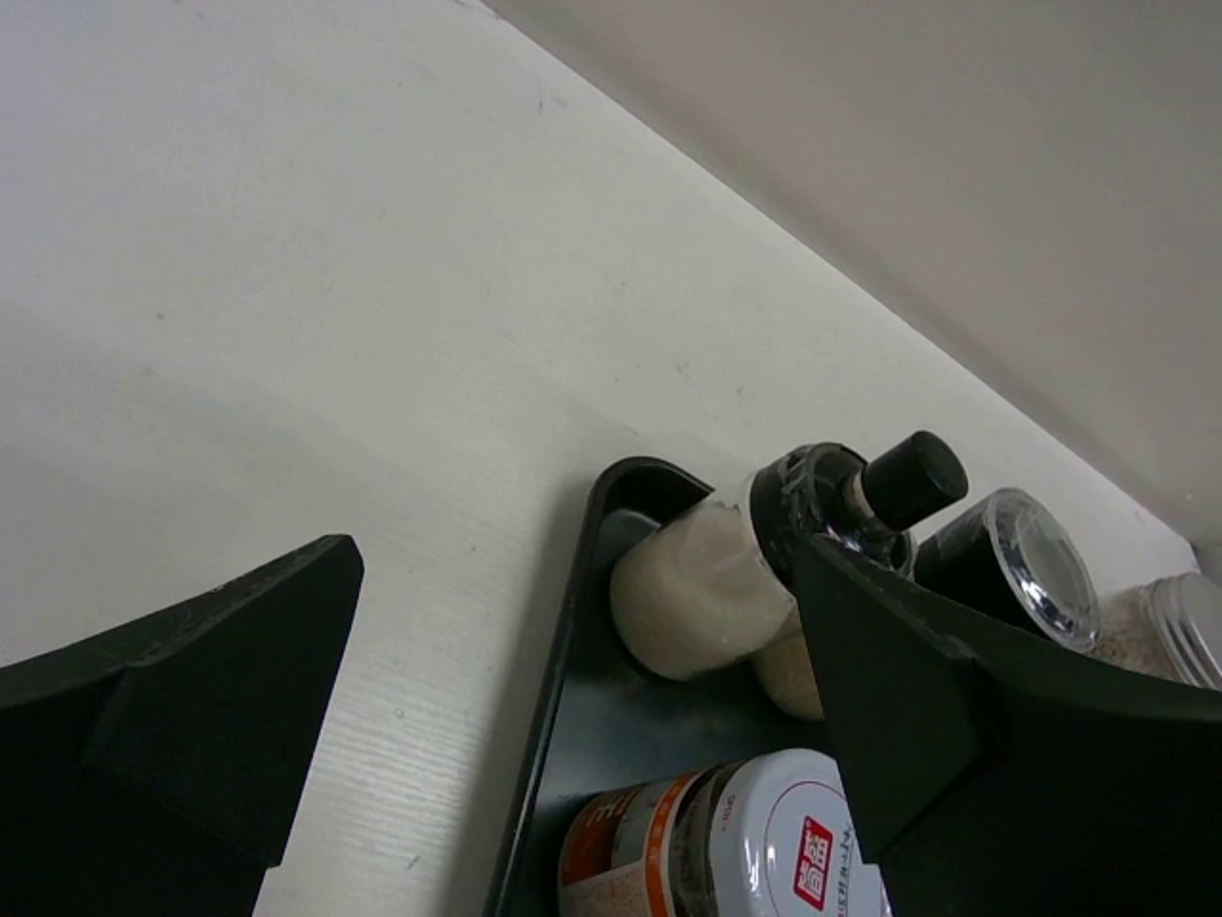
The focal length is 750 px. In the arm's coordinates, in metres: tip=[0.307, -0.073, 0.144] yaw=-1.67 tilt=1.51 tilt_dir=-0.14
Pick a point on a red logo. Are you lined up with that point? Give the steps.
Red logo: pixel (816, 839)
Spot straight below the gripper: (351, 715)
Gap right in the picture ~ 0.102 m
Gap up in the picture ~ -0.040 m
Picture right, in the arm's axes = (cos(yaw), sin(yaw)) = (cos(-1.67), sin(-1.67)) = (-0.099, -0.995)
Picture up, in the arm's axes = (-sin(yaw), cos(yaw)) = (0.995, -0.099)
Move = gap right * picture right + gap up * picture up = 0.102 * (-0.099, -0.995) + (-0.040) * (0.995, -0.099) = (-0.050, -0.098) m
New position = tip + move = (0.307, -0.073) + (-0.050, -0.098) = (0.257, -0.171) m
Distance to move = sqrt((-0.050)**2 + (-0.098)**2) = 0.110 m
Lined up (within 0.02 m)? 0.110 >= 0.02, so no
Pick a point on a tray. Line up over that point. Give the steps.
Tray: pixel (613, 726)
Spot straight below the gripper: (351, 715)
Gap right in the picture ~ 0.102 m
Gap up in the picture ~ 0.011 m
Picture right, in the arm's axes = (cos(yaw), sin(yaw)) = (cos(-1.67), sin(-1.67)) = (-0.099, -0.995)
Picture up, in the arm's axes = (-sin(yaw), cos(yaw)) = (0.995, -0.099)
Move = gap right * picture right + gap up * picture up = 0.102 * (-0.099, -0.995) + 0.011 * (0.995, -0.099) = (0.001, -0.103) m
New position = tip + move = (0.307, -0.073) + (0.001, -0.103) = (0.308, -0.176) m
Distance to move = sqrt(0.001**2 + (-0.103)**2) = 0.103 m
Lined up already (within 0.02 m)? 0.103 >= 0.02, so no
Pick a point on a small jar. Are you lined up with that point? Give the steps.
Small jar: pixel (701, 597)
Spot straight below the gripper: (351, 715)
Gap right in the picture ~ 0.102 m
Gap up in the picture ~ 0.045 m
Picture right, in the arm's axes = (cos(yaw), sin(yaw)) = (cos(-1.67), sin(-1.67)) = (-0.099, -0.995)
Picture up, in the arm's axes = (-sin(yaw), cos(yaw)) = (0.995, -0.099)
Move = gap right * picture right + gap up * picture up = 0.102 * (-0.099, -0.995) + 0.045 * (0.995, -0.099) = (0.035, -0.106) m
New position = tip + move = (0.307, -0.073) + (0.035, -0.106) = (0.342, -0.179) m
Distance to move = sqrt(0.035**2 + (-0.106)**2) = 0.112 m
Lined up (within 0.02 m)? 0.112 >= 0.02, so no
